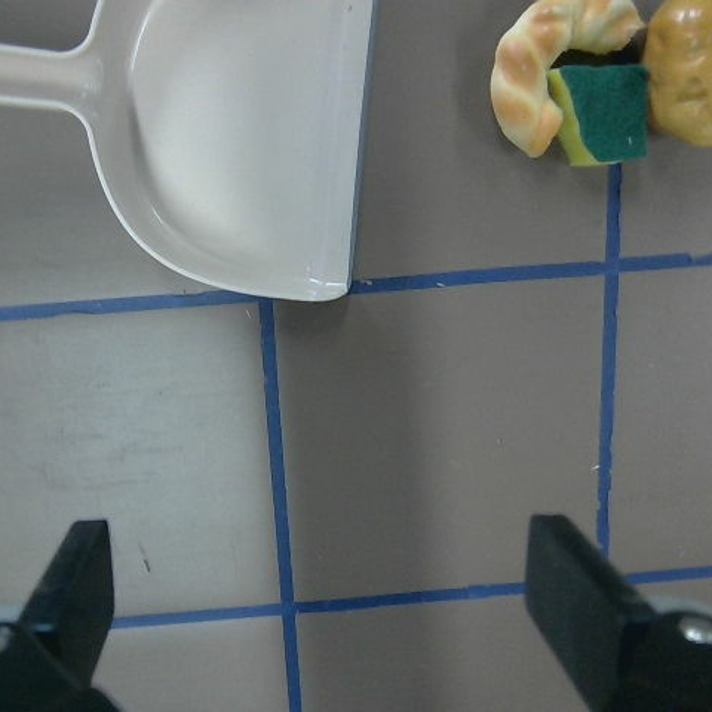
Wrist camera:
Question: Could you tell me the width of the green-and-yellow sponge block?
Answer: 50 mm

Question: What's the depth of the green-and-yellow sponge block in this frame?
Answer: 427 mm

